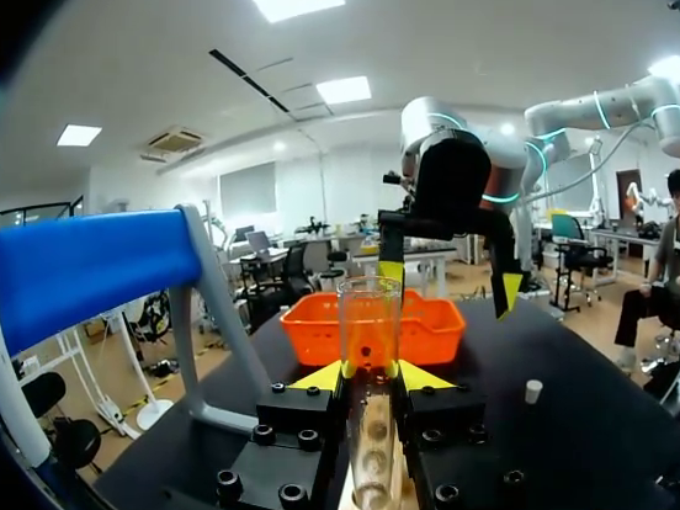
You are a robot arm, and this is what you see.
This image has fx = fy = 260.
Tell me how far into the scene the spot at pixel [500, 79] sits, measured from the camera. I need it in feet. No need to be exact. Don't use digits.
Seven feet

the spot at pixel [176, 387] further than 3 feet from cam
Yep

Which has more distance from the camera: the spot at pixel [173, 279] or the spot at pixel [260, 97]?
The spot at pixel [260, 97]

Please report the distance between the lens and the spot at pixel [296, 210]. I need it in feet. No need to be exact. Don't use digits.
Eighteen feet

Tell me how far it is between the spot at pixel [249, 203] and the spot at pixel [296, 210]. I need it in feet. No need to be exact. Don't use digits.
Four feet

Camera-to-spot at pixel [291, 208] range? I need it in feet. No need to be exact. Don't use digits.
Eighteen feet

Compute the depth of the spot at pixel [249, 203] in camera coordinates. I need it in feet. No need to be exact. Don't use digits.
Eighteen feet

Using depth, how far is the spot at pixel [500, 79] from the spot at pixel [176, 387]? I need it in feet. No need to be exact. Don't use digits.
Fifteen feet

